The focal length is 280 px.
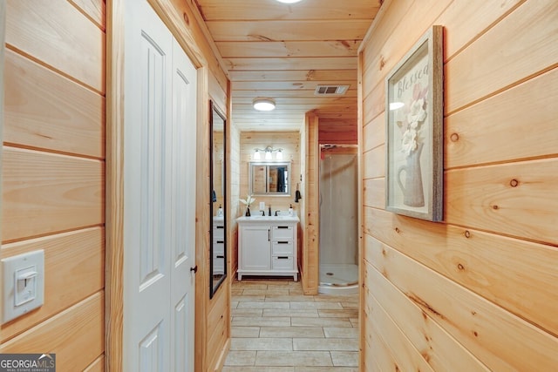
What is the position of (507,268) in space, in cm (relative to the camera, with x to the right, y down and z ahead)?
(52, 19, 64)

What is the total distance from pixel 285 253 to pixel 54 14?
12.4ft

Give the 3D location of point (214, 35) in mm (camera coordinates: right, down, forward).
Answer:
(-412, -956, 1760)

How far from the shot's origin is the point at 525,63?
59 cm

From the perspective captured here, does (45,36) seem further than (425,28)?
No

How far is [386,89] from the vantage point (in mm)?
1330

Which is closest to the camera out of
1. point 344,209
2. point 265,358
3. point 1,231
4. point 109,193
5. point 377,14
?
point 1,231

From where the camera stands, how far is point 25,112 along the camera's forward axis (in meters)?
0.54

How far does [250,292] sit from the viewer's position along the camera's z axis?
362cm

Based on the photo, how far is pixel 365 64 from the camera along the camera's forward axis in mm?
1807

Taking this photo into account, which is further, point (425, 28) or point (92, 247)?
point (425, 28)

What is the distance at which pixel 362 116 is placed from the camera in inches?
72.5

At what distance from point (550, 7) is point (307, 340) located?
8.66 feet

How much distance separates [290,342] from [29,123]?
2.51 meters

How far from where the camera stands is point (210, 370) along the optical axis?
1.85m

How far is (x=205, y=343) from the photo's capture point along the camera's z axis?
167 centimetres

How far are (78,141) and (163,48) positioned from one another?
702 millimetres

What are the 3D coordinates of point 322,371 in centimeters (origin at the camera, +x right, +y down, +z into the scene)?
(33, 140, 209)

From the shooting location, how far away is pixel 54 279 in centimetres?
61

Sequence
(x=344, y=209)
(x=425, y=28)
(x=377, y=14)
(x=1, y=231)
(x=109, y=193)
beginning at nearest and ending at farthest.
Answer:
(x=1, y=231) < (x=109, y=193) < (x=425, y=28) < (x=377, y=14) < (x=344, y=209)

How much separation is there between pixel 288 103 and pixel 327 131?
1.27 meters

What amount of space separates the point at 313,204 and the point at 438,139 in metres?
2.73

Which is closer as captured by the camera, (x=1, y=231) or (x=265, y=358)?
(x=1, y=231)
